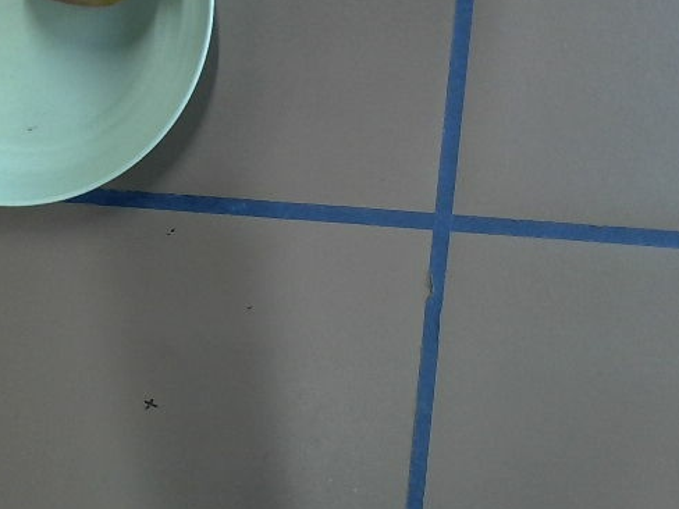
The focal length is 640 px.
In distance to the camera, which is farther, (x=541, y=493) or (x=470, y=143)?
(x=541, y=493)

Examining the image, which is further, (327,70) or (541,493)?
(541,493)

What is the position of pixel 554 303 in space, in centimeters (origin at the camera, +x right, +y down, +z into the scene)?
(12.7, 2.9, 39.2)

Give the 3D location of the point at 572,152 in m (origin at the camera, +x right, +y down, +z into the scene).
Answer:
(0.135, -0.059, 0.380)

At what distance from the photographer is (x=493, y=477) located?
0.404 metres

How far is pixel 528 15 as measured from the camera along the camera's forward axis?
36.9cm

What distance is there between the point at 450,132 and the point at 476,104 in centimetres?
2.2

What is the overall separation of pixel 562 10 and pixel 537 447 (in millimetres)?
258

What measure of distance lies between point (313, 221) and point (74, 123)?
5.95 inches

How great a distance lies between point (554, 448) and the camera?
1.322ft

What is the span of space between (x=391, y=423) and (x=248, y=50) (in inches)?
9.40

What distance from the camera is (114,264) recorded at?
1.252ft

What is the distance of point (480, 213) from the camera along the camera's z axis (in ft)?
1.258

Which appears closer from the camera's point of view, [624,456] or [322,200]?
[322,200]

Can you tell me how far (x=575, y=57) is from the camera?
0.373m

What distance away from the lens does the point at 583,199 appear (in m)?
0.384

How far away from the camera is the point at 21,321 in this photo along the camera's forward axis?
0.384 m

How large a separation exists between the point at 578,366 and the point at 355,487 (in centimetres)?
15.4

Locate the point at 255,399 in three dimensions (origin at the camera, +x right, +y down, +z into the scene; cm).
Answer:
(-5.2, 8.9, 39.5)

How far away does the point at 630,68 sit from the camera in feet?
1.230

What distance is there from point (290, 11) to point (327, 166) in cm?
9.1
